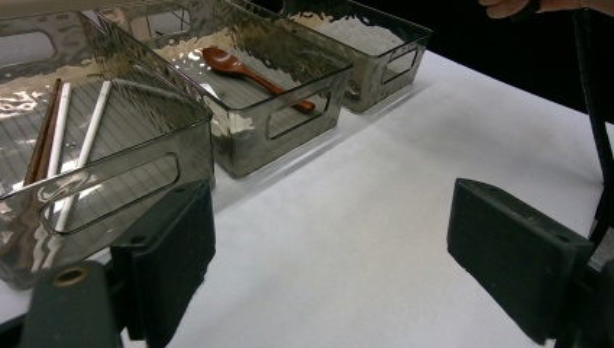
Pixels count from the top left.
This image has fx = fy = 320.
Operator: What's the depth of the point at (x=552, y=190) in this frame? Answer in inches.
Robot: From the lens, the point at (x=552, y=190) is about 13 inches away.
Operator: For my depth test, please say which of the point at (x=377, y=57) and the point at (x=184, y=35) is the farther object.
Robot: Comparing the point at (x=377, y=57) with the point at (x=184, y=35), the object at greater depth is the point at (x=184, y=35).
Operator: Which lies at a shorter distance from the camera: the point at (x=559, y=242) or the point at (x=453, y=94)?
Robot: The point at (x=559, y=242) and the point at (x=453, y=94) differ in depth, and the closer of them is the point at (x=559, y=242).
Operator: What distance is the point at (x=498, y=219) from the camera at? Answer in inches.
Robot: The picture puts the point at (x=498, y=219) at a depth of 3 inches.
Operator: please estimate depth for the point at (x=28, y=129)
Answer in inches.
Robot: The depth at the point at (x=28, y=129) is 12 inches.
Operator: What is the direct line distance between the point at (x=377, y=57) and the point at (x=498, y=219)? Answer in inches.
Robot: As the crow flies, the point at (x=377, y=57) to the point at (x=498, y=219) is 12 inches.
